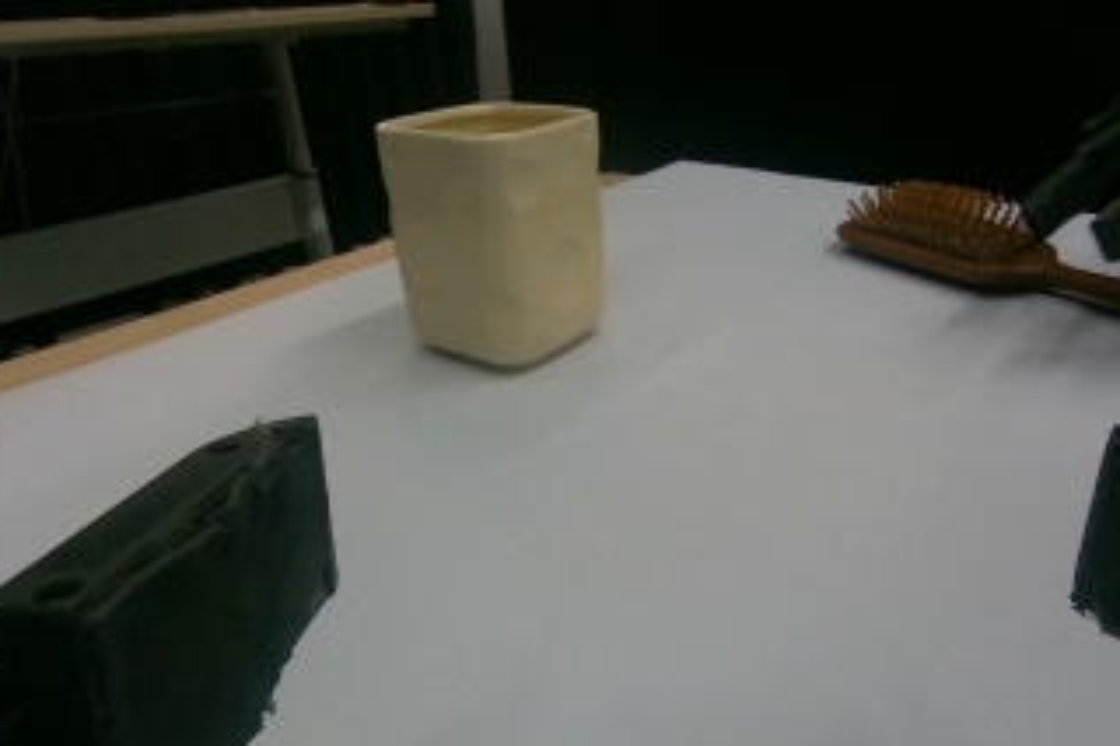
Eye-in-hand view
Can the camera see the brush right now? Return a boolean.
true

How wide does the cup measure? It may not be in the frame, in which case answer 'N/A'.
0.096 m

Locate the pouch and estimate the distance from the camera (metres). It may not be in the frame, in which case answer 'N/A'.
N/A

